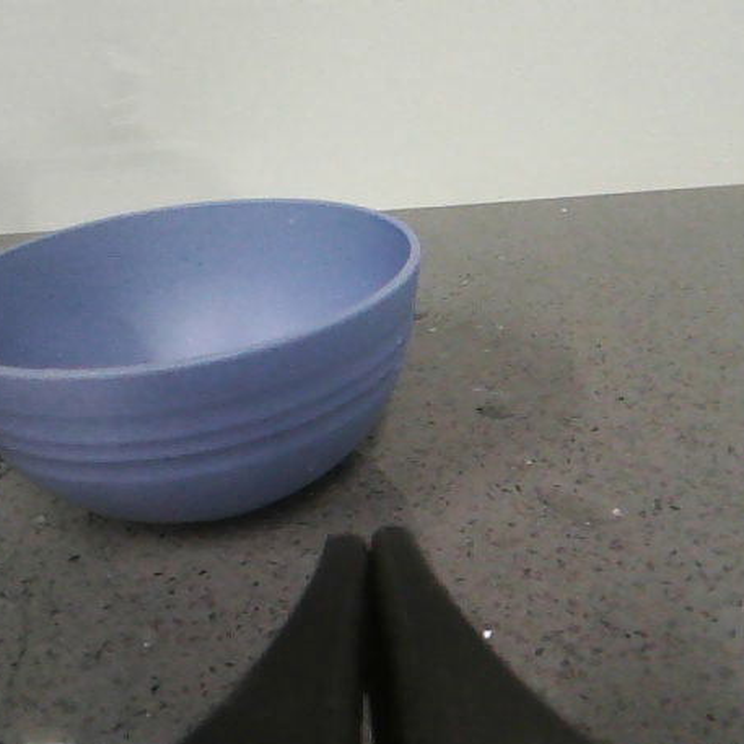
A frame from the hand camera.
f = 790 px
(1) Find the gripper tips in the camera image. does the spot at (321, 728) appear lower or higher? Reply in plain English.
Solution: In the camera image, the spot at (321, 728) appears lower than the gripper tips.
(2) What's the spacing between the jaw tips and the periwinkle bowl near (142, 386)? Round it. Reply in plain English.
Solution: Distance from the claw tips to the periwinkle bowl near (142, 386) is estimated at 4 in.
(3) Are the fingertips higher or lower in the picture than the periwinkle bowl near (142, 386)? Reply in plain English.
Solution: The fingertips are lower in the picture.
